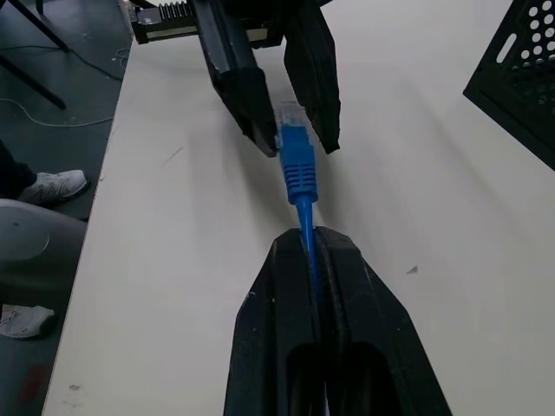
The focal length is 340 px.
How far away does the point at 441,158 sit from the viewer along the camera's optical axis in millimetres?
210

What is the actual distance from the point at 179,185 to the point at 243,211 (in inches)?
1.63

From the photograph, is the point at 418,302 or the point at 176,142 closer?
the point at 418,302

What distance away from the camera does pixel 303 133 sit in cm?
12.8

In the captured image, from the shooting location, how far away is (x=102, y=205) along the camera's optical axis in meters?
0.186

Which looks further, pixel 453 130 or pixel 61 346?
pixel 453 130

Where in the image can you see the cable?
(299, 169)

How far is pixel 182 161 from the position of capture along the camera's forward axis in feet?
0.672

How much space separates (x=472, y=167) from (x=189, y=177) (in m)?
0.169

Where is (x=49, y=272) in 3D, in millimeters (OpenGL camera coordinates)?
(-207, -59, -313)

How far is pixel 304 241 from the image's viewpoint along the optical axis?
0.299 feet

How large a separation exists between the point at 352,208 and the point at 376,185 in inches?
0.90

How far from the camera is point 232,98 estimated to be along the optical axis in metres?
0.129

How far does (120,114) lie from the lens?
22.9 centimetres

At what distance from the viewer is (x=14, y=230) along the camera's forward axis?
0.943 feet

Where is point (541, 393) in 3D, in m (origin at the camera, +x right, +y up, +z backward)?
(0.106, -0.073, -0.134)

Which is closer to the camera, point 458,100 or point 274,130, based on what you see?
point 274,130

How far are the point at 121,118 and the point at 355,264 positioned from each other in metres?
0.207
